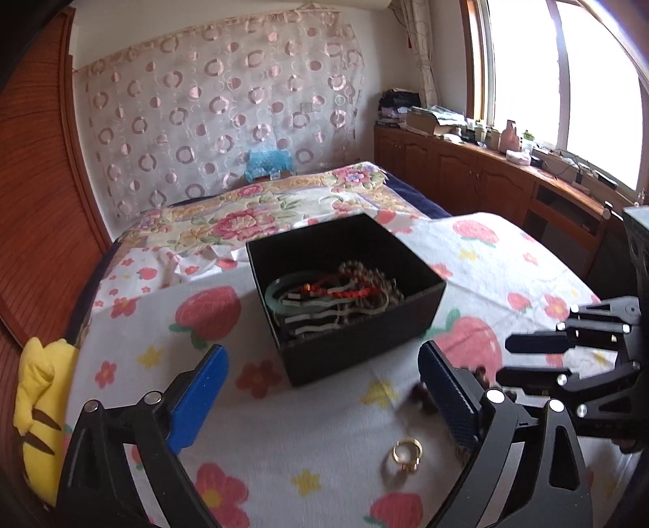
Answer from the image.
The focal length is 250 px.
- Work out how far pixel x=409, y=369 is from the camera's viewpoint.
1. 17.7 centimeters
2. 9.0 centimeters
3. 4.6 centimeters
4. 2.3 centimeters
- 1.
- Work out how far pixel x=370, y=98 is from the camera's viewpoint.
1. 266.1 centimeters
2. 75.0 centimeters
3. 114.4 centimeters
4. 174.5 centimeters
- 4.
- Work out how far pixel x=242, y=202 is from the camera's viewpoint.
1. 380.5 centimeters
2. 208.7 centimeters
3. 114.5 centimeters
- 3.
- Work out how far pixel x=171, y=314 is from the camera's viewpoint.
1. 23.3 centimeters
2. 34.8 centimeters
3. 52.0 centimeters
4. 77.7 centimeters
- 1.
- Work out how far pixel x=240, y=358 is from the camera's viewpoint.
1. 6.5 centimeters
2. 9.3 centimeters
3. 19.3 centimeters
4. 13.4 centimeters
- 3.
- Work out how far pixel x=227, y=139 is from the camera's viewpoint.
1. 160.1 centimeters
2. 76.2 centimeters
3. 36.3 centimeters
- 1.
